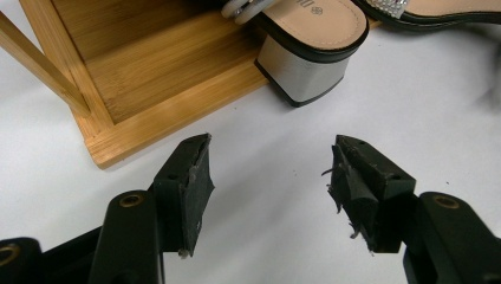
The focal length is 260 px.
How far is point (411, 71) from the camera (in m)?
0.216
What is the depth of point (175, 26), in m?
0.206
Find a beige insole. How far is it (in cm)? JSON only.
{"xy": [324, 23], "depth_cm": 14.4}
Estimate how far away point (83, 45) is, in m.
0.191
